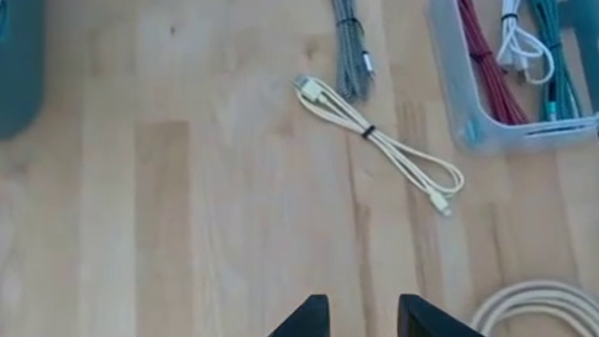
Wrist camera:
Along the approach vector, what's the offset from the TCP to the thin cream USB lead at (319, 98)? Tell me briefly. 0.349 m.
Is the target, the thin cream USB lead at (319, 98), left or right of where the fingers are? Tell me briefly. Easy: left.
